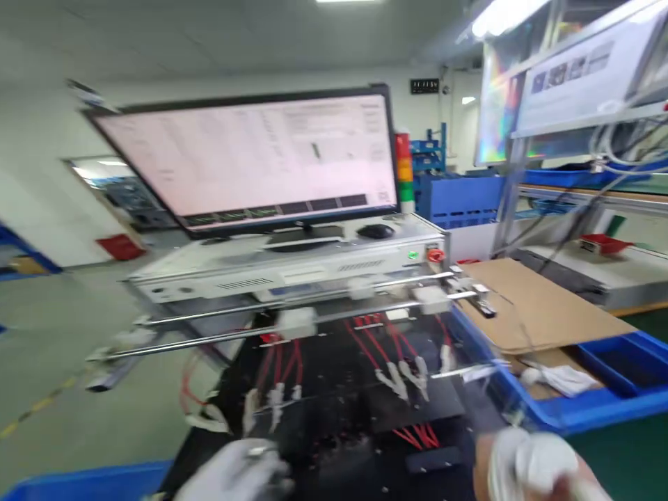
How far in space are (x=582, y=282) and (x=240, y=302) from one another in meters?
1.221

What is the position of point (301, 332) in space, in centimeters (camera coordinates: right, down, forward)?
(-5.4, 18.7, 38.8)

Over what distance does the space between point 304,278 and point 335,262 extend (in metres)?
0.078

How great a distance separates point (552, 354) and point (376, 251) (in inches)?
22.65

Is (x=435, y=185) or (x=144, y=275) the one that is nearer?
(x=144, y=275)

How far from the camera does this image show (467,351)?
0.545m

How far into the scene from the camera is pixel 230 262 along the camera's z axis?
1.746ft

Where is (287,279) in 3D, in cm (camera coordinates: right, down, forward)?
(-9.4, 8.1, 48.9)

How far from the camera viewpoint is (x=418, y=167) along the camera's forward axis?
3.799 meters

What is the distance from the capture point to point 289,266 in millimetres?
488

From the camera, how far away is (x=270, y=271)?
491 millimetres

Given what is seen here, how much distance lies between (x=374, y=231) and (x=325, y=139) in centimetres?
26.2

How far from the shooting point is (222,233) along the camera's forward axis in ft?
1.979

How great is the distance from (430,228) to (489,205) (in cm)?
60.0

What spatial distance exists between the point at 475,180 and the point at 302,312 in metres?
0.890

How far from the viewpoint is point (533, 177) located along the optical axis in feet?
2.189

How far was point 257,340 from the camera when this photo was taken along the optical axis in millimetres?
723

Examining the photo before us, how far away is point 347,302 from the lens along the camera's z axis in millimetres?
716

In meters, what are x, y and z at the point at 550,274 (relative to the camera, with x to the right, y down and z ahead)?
(0.866, 0.127, 0.723)
